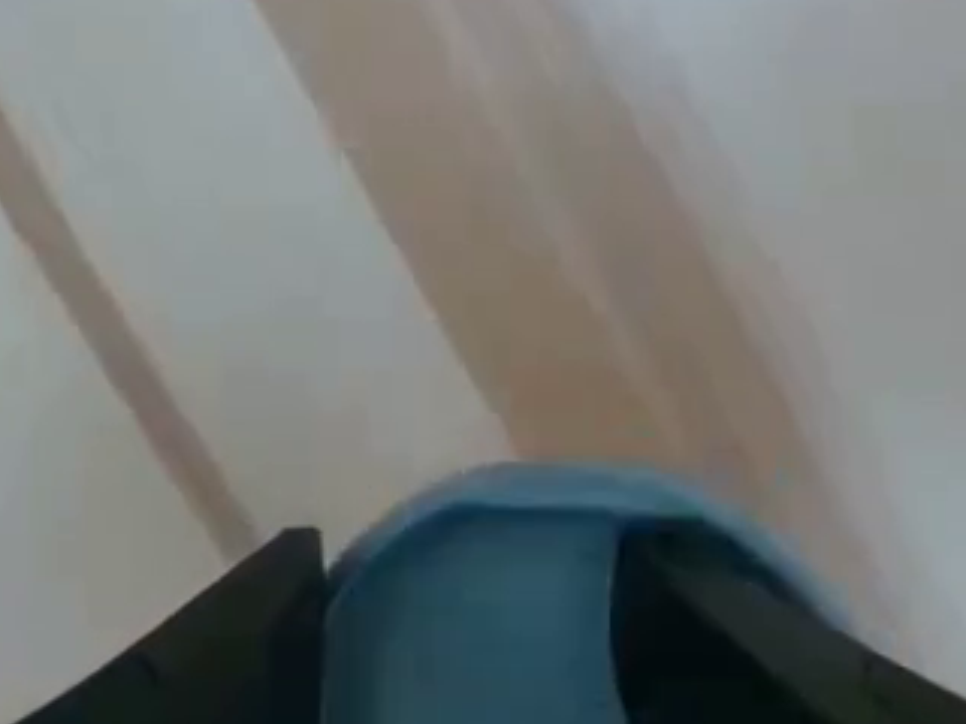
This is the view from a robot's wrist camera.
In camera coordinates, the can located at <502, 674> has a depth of 10.7 cm.
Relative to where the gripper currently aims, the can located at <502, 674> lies 0.3 cm to the right and 0.9 cm down.
